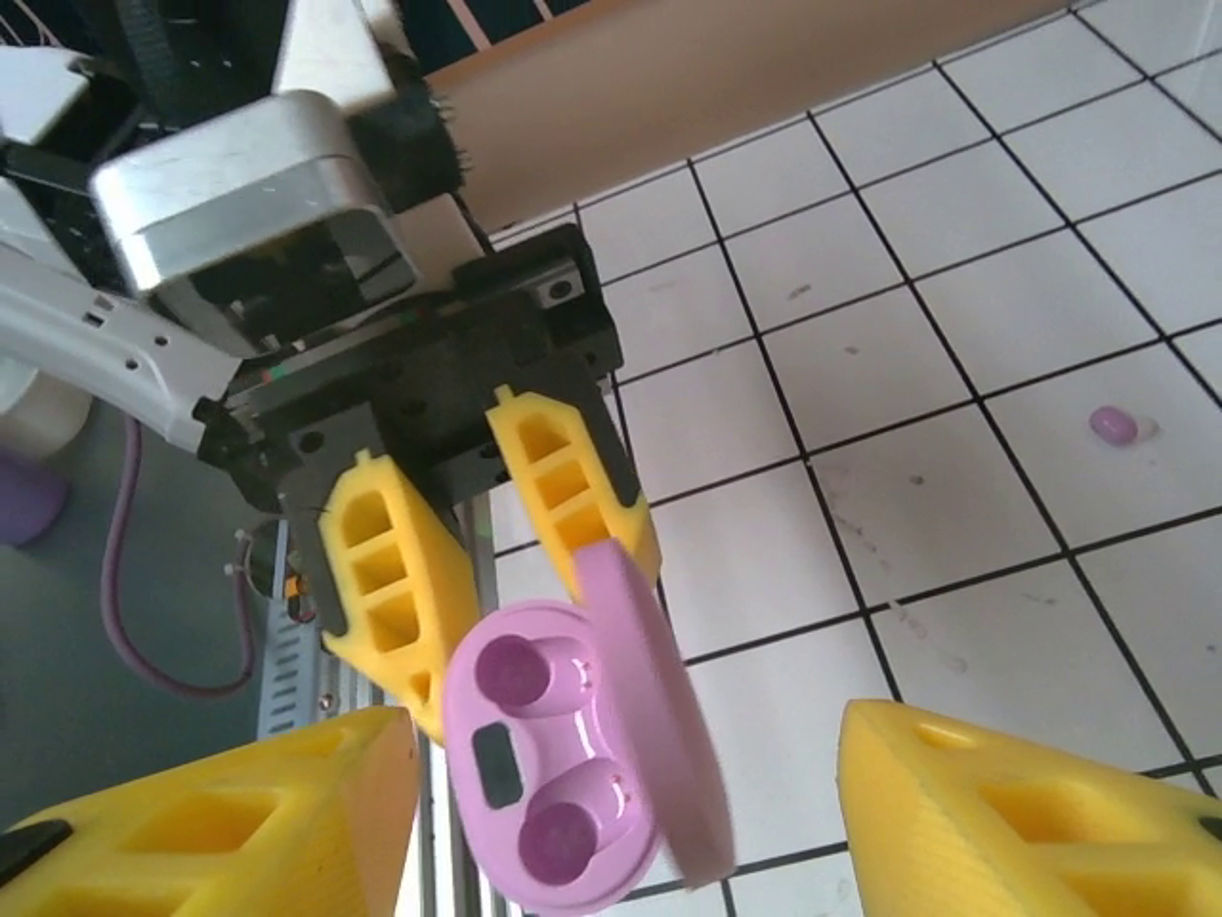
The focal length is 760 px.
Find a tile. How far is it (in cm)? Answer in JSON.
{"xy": [930, 505], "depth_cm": 39.8}
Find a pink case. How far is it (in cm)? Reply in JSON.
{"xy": [608, 774], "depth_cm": 14.3}
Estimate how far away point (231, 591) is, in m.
0.529
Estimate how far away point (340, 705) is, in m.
0.447
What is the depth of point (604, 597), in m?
0.123
